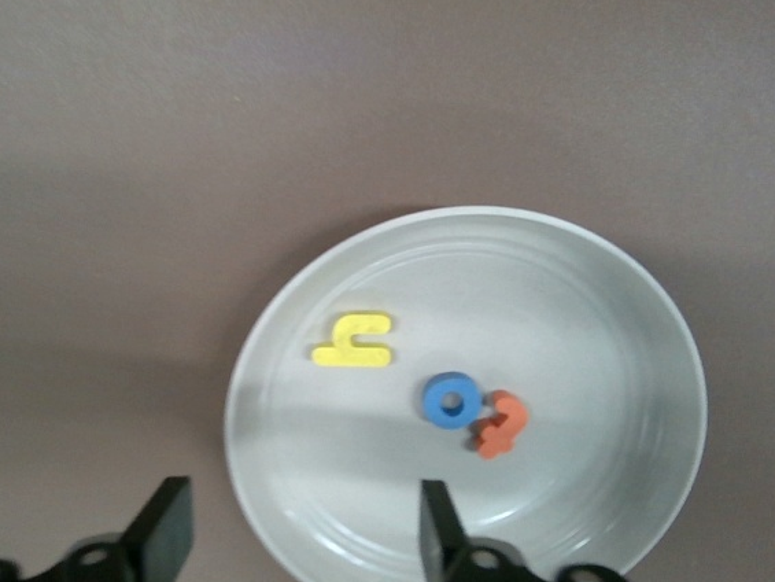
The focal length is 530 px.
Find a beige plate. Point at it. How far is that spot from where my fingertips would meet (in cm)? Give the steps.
Where the fingertips would meet: pixel (308, 502), depth ≈ 16.4 cm
Beige plate: pixel (613, 320), depth ≈ 21.8 cm
Forward = object depth - fingertip depth = 21.8 - 16.4 = 5.4 cm
Right of the fingertips ≈ 12.2 cm
Down from the fingertips ≈ -5.5 cm
Distance = √(forward² + right² + down²) = √(5.4² + 12.2² + (-5.5)²) = 14.4 cm
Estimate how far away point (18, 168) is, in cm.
22.4
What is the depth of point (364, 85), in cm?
20.9
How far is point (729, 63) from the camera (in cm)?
20.1
